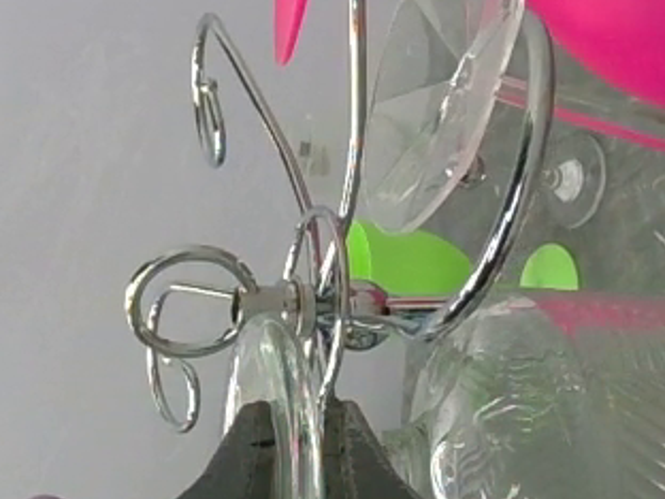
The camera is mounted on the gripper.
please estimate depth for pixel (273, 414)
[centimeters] 13.2 centimeters, roughly.
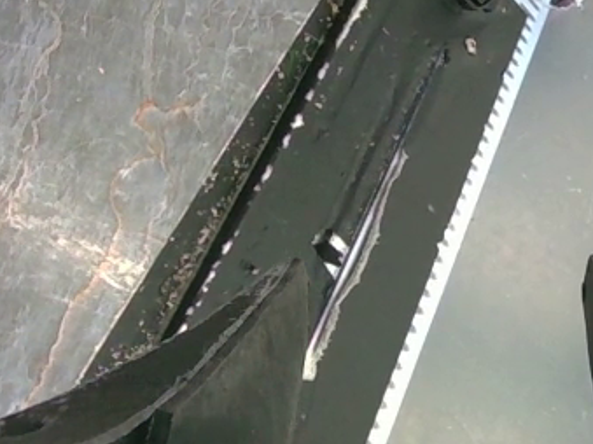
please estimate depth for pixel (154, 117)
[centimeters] 34.8 centimeters, roughly.
